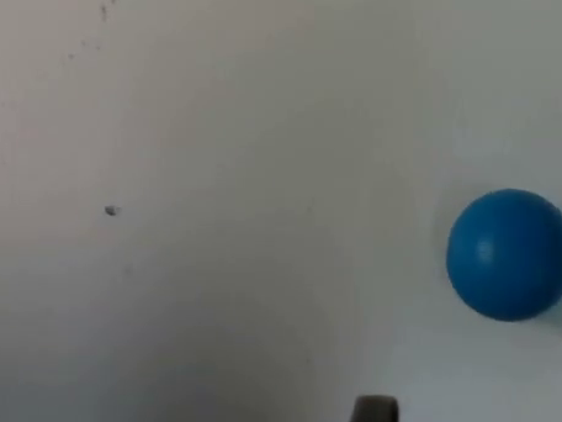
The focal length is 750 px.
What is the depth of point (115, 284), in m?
0.28
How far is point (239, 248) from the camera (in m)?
0.28
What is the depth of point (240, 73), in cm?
27.7
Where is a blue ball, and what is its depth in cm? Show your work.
Position in the image: (512, 254)
Opposite edges: (501, 320), (520, 190)
Size in the image = √((520 - 501)² + (320 - 190)²) = 131 px
True size ≈ 4.3 cm
Depth = focal length · true size / size in the image = 750 · 4.3 / 131 = 24.6 cm
